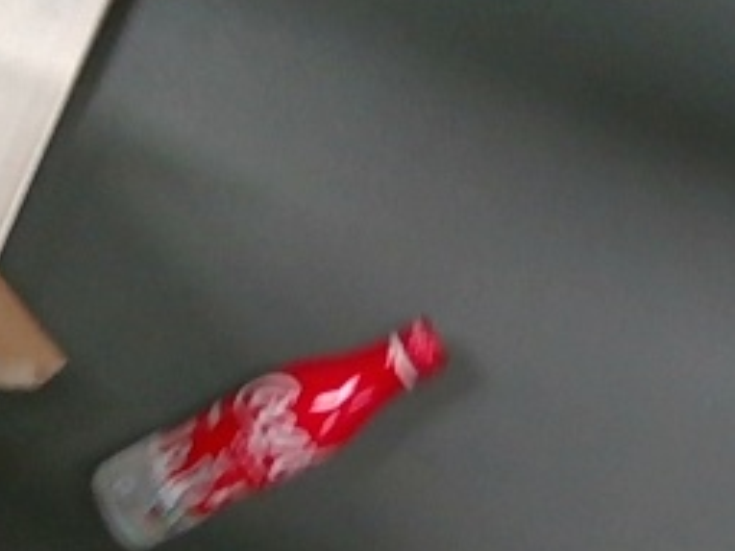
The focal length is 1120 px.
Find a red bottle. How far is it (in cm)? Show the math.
Pixel: (257, 434)
Edges: (105, 518), (440, 338)
Size in pixels = sqrt((440 - 105)^2 + (518 - 338)^2) = 380 px
Actual size: about 19.5 cm
Distance from the camera = focal length * actual size / size in pixels = 1120 * 19.5 / 380 = 57.5 cm
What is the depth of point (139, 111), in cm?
61.5
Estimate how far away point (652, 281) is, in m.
0.596
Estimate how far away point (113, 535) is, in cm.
61.2
